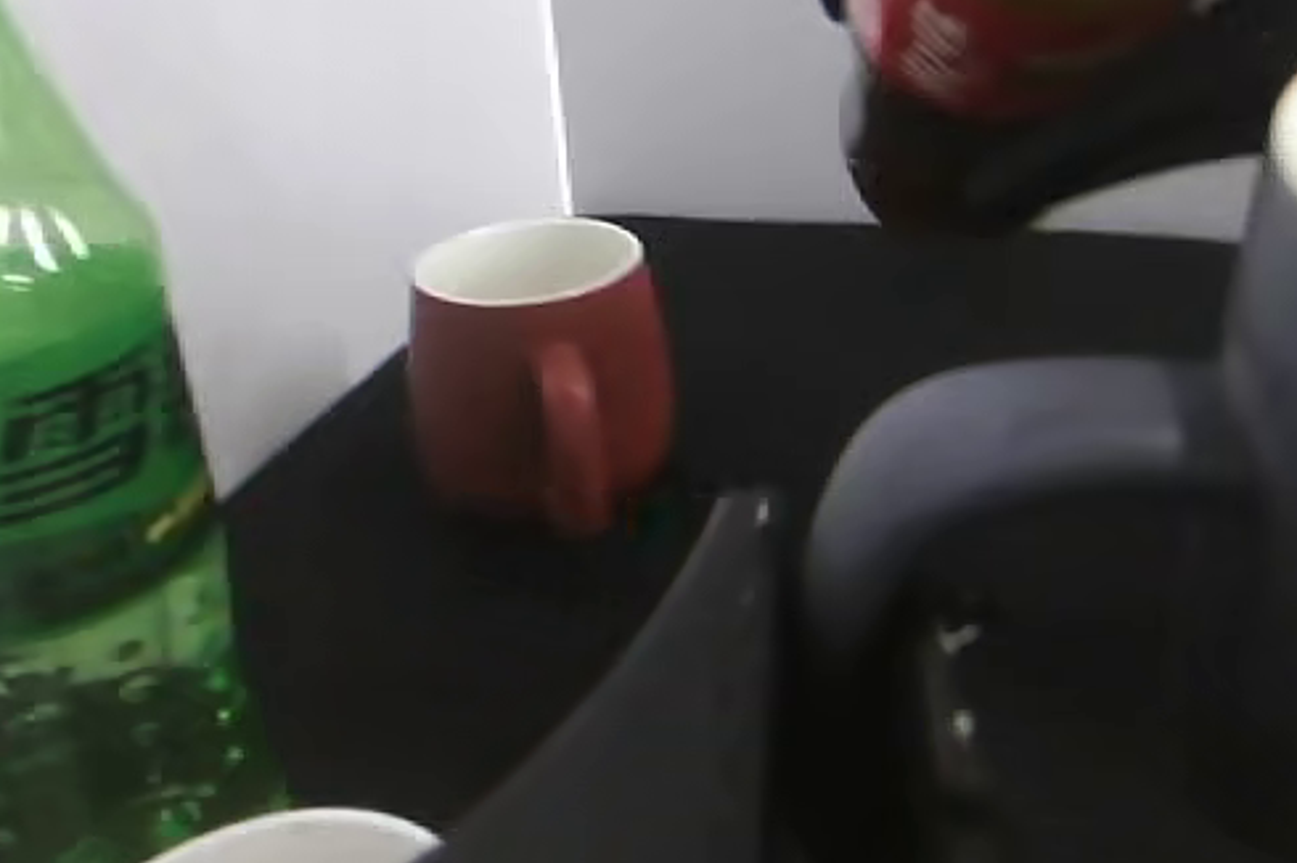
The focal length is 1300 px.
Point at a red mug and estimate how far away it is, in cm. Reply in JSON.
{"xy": [541, 366], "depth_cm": 42.0}
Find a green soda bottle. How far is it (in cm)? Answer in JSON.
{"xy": [104, 729], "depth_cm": 27.1}
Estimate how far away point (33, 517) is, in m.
0.247
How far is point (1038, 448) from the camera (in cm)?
9.0
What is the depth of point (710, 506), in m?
0.445
